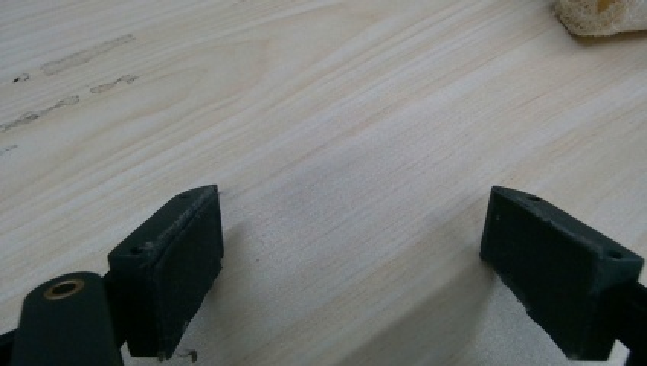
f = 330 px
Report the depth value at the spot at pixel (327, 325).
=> 0.10 m.
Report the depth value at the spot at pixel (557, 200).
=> 0.12 m.
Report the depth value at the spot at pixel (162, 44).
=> 0.15 m.
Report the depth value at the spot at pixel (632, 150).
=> 0.13 m.
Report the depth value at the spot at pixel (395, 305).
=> 0.10 m.
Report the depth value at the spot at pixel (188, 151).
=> 0.13 m.
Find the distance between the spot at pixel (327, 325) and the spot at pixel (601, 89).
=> 0.15 m.
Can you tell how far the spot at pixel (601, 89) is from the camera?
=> 0.14 m.
